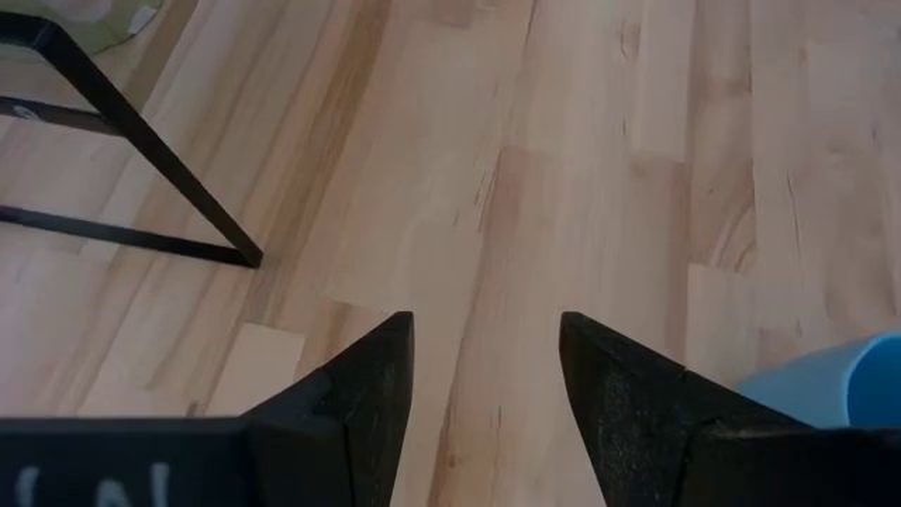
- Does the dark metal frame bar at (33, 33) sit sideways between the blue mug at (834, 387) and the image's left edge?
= yes
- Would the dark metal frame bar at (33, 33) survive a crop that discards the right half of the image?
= yes
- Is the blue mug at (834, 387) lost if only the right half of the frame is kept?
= no
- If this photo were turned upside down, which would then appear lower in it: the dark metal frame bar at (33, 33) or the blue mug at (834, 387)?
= the dark metal frame bar
